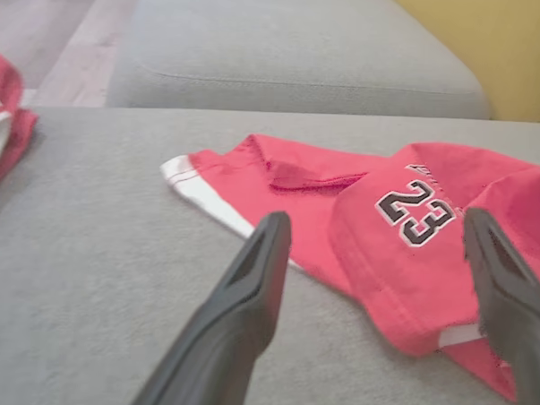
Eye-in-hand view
<question>Tell me the distance from the viewpoint to point (x=442, y=154). Tell me briefly.</question>
<answer>Depth: 27.2 centimetres.</answer>
<question>Tell me the distance from the viewpoint to point (x=431, y=93). Tell me briefly.</question>
<answer>Depth: 61.8 centimetres.</answer>
<question>Tell me the distance from the viewpoint to point (x=149, y=72). Tell me briefly.</question>
<answer>Depth: 58.4 centimetres.</answer>
<question>Tell me the distance from the viewpoint to point (x=281, y=224). Tell me briefly.</question>
<answer>Depth: 10.2 centimetres.</answer>
<question>Tell me the distance from the viewpoint to point (x=179, y=99). Tell me briefly.</question>
<answer>Depth: 57.4 centimetres.</answer>
<question>Tell me the distance from the viewpoint to point (x=81, y=9). Tell me briefly.</question>
<answer>Depth: 170.7 centimetres.</answer>
<question>How far back from the lens is point (x=84, y=136)? Tell me briefly.</question>
<answer>37.4 centimetres or so.</answer>
